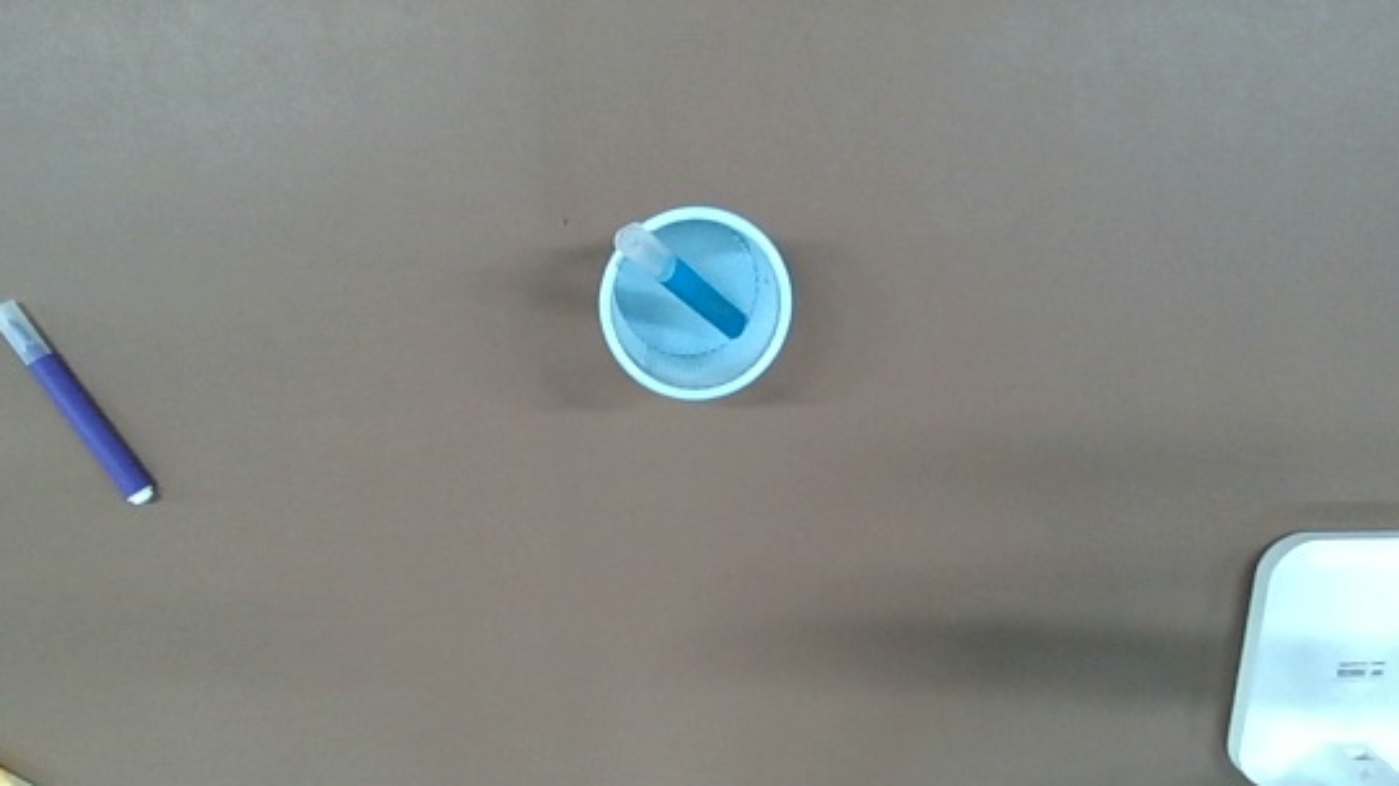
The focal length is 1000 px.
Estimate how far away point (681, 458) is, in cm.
58.7
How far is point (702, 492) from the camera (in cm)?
59.2
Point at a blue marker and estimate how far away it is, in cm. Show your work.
Pixel: (68, 394)
Edges: (0, 304), (149, 500)
Size in the image = √((149 - 0)² + (500 - 304)²) = 246 px
True size ≈ 13.5 cm
Depth = focal length × true size / size in the image = 1000 × 13.5 / 246 = 54.9 cm
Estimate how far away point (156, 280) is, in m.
0.56
